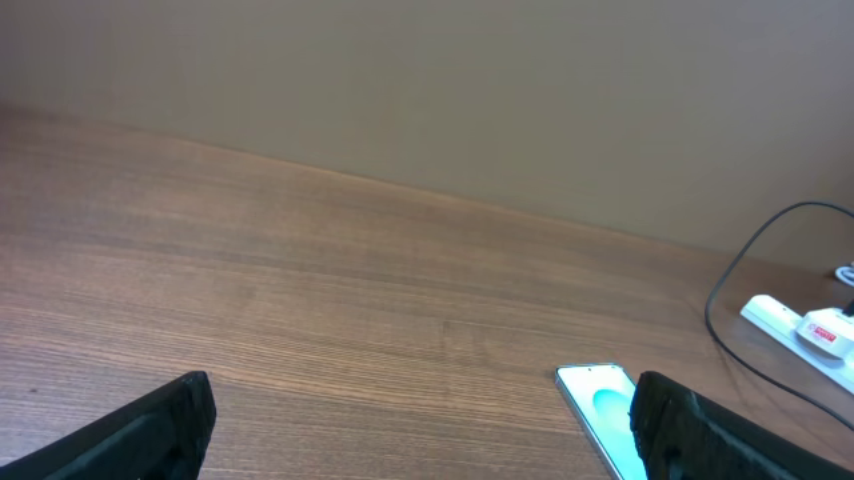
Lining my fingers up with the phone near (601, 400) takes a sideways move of fourteen centimetres to the right.
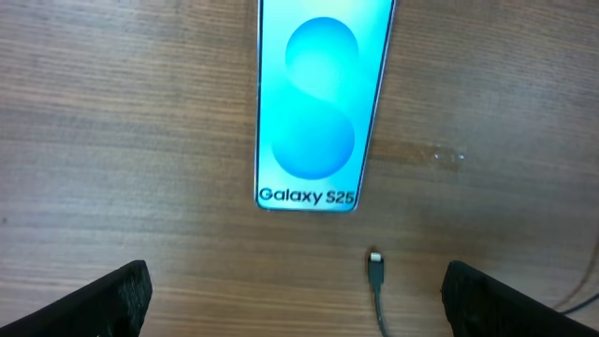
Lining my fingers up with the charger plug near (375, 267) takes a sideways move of six centimetres to the right.
